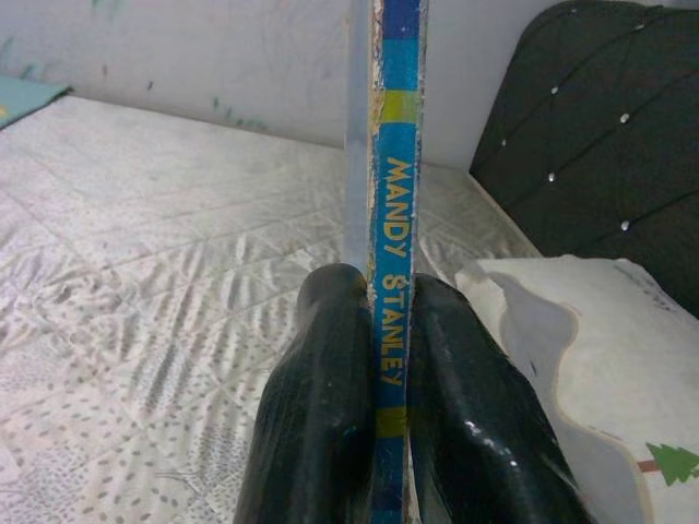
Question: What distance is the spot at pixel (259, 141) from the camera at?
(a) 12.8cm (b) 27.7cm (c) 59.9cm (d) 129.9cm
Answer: (d) 129.9cm

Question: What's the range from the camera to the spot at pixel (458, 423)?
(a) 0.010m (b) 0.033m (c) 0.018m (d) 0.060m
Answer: (d) 0.060m

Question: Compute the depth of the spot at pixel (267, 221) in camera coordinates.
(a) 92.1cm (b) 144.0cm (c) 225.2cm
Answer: (a) 92.1cm

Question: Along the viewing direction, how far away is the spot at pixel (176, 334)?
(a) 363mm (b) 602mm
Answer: (b) 602mm

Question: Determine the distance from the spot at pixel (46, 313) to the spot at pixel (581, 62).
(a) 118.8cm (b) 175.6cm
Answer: (a) 118.8cm

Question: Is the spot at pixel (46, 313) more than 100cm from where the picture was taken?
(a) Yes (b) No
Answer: (b) No

